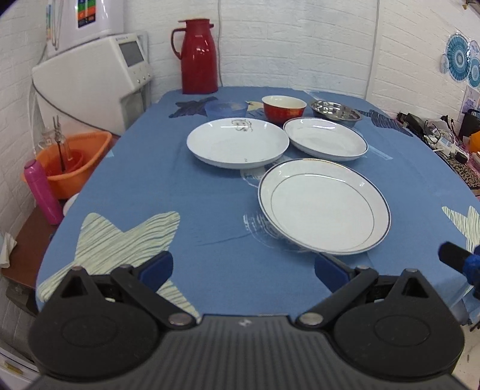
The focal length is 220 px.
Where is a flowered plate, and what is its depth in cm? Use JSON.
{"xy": [237, 142], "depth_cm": 42.7}
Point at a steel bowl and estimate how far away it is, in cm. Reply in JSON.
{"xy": [335, 109], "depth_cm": 54.8}
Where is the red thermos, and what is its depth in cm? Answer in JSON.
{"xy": [198, 57], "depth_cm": 66.5}
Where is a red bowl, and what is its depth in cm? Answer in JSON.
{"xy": [283, 109], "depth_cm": 46.5}
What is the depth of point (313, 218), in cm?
27.8
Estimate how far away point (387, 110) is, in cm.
93.1
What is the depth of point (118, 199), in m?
0.301
